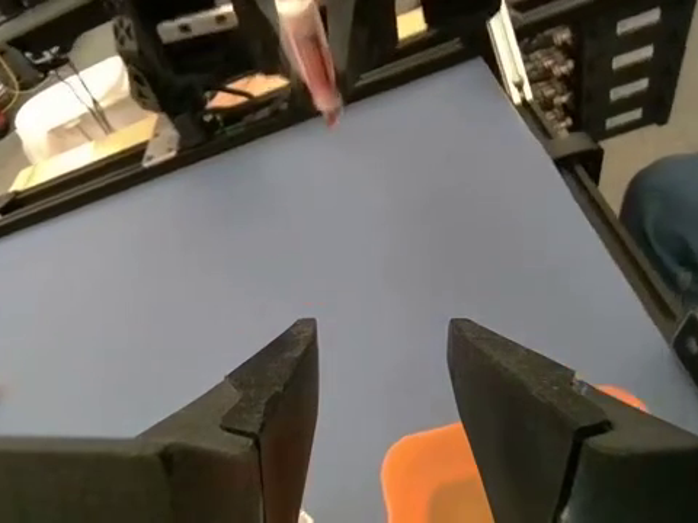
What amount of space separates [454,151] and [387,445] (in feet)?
0.93

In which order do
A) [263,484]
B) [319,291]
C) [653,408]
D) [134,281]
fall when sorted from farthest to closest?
[134,281]
[319,291]
[653,408]
[263,484]

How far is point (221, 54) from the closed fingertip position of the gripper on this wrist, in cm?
22.5

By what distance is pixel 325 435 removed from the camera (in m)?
0.32

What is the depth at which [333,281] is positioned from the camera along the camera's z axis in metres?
0.41

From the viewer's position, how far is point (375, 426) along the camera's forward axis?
316 mm

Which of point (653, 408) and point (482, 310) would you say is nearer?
point (653, 408)

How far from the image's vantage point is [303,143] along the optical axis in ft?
1.82

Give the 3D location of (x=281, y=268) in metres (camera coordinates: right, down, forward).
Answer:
(-0.063, 0.006, 0.438)

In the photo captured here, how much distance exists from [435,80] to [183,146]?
325mm

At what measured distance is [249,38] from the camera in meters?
0.24

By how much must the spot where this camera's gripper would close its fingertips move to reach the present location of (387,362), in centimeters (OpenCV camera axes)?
(2.0, 5.3, 23.3)

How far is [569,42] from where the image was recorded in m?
0.56

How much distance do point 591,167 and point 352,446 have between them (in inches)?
12.08

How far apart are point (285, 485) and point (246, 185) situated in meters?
0.49

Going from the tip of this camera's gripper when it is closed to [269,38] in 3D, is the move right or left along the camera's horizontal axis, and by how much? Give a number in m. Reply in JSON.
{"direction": "left", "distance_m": 0.048}

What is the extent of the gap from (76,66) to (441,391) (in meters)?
1.17

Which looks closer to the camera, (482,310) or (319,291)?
(482,310)

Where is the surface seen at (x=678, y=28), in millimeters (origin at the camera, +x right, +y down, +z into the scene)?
(371, -263, 535)

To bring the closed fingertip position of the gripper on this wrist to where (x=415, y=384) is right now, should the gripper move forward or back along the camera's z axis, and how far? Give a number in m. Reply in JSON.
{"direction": "forward", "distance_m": 0.216}

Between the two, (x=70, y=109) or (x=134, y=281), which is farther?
(x=70, y=109)

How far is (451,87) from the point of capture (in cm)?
52.7

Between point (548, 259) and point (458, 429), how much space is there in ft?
0.57

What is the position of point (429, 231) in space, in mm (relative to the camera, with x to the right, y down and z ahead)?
(69, -26, 407)

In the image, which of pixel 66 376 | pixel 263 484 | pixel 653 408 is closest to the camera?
pixel 263 484

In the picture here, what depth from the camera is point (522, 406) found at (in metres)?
0.07

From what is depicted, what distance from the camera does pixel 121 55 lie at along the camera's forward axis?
504 mm
